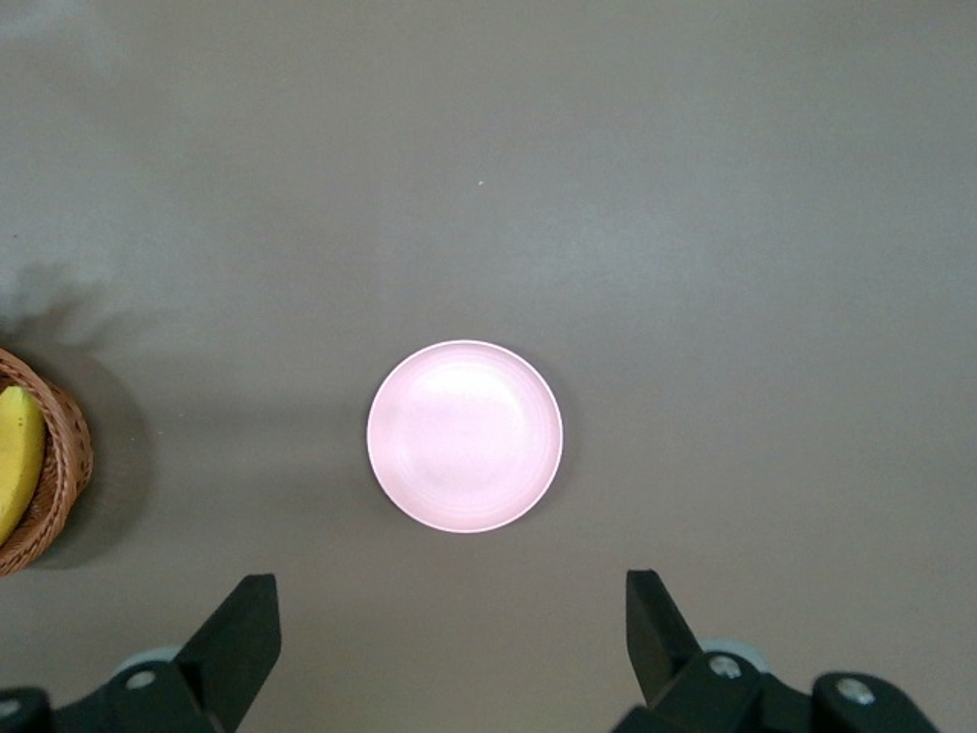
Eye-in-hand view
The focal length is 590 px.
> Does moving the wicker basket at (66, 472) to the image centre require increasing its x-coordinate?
Yes
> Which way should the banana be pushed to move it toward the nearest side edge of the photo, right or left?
Left
